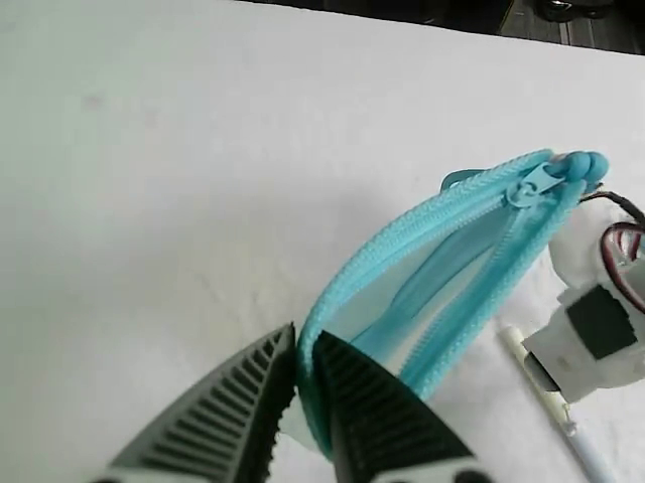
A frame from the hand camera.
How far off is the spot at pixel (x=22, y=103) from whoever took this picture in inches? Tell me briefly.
Close to 16.0 inches.
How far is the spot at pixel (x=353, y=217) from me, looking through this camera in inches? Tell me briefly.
Around 14.5 inches.
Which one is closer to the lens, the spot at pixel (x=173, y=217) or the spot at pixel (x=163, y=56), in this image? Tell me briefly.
The spot at pixel (x=173, y=217), it seems.
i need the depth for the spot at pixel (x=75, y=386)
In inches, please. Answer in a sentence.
The camera is 12.4 inches from the spot at pixel (x=75, y=386).
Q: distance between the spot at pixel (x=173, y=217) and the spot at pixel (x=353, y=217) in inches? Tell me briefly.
approx 5.7 inches
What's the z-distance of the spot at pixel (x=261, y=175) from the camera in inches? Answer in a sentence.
The spot at pixel (x=261, y=175) sits about 15.0 inches away.
